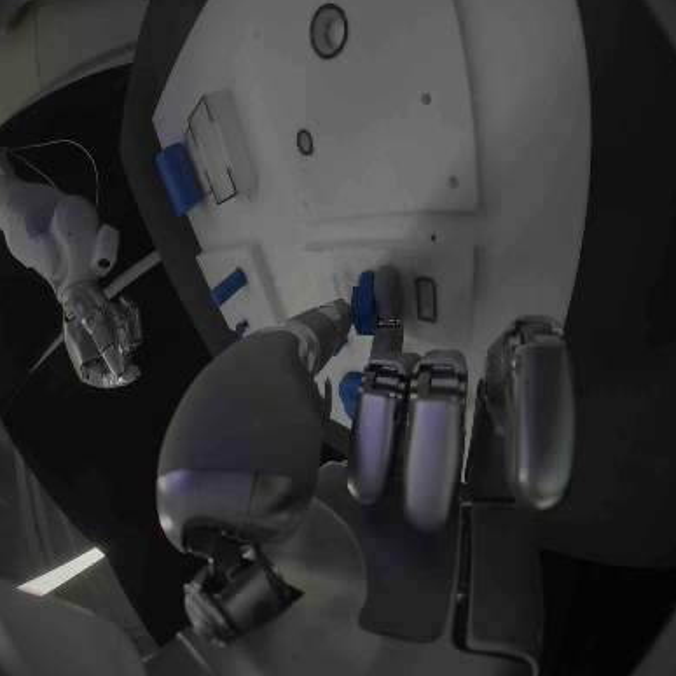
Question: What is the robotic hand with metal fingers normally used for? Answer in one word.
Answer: Grasping

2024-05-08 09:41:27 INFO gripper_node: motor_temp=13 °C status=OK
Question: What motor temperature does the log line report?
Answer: The log line reports a motor temperature of 13 °C.

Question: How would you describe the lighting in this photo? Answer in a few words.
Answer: Dim and dark overall

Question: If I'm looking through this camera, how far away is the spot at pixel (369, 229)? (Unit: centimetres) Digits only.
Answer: 13.4

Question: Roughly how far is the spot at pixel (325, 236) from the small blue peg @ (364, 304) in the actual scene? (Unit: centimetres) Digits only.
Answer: 5.2

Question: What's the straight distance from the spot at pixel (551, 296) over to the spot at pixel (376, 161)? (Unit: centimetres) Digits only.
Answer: 10.2

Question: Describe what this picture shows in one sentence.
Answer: A robotic hand with metallic fingers holds a blue piece over a pale board with holes and slots, with other blue pieces nearby and a second robot hand on the left.

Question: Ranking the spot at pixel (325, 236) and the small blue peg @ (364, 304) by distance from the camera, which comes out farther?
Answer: spot at pixel (325, 236)

